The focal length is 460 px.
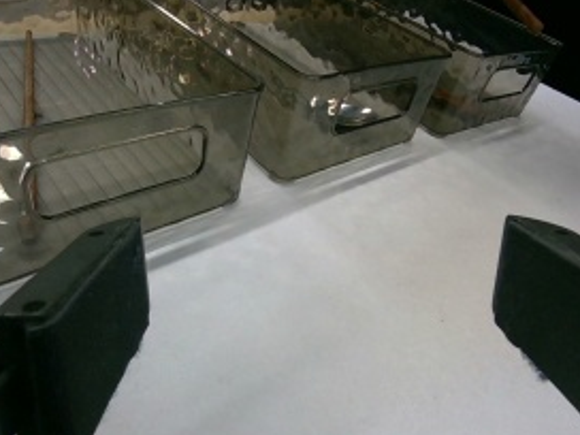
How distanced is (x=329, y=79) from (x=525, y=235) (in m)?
0.193

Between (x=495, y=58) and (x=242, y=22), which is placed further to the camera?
(x=242, y=22)

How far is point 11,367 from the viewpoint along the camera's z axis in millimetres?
63

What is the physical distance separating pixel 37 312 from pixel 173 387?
0.136 metres

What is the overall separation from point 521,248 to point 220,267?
17.0cm

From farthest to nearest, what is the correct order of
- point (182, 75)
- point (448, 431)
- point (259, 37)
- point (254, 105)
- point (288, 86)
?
point (259, 37) > point (182, 75) > point (288, 86) > point (254, 105) > point (448, 431)

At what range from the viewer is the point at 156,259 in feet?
0.768

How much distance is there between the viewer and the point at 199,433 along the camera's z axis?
17.4cm

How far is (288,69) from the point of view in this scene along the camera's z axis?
0.849 ft

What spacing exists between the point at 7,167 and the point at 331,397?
158 mm

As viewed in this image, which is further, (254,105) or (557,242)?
(254,105)

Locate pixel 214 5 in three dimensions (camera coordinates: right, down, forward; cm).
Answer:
(-8.0, -22.4, 48.3)

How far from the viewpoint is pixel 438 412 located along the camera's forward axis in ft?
0.667

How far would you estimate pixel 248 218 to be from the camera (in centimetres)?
27.3

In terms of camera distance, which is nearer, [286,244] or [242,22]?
[286,244]

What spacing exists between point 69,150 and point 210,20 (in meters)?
0.160

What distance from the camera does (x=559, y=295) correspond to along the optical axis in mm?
83

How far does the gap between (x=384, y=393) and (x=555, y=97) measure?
496 mm

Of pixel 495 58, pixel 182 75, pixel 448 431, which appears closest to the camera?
pixel 448 431

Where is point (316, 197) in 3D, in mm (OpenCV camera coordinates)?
(17, -13, 303)

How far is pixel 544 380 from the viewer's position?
229 mm

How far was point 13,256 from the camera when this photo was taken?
196 mm

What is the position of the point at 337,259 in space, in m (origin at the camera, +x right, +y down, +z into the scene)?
(0.027, 0.023, 0.264)
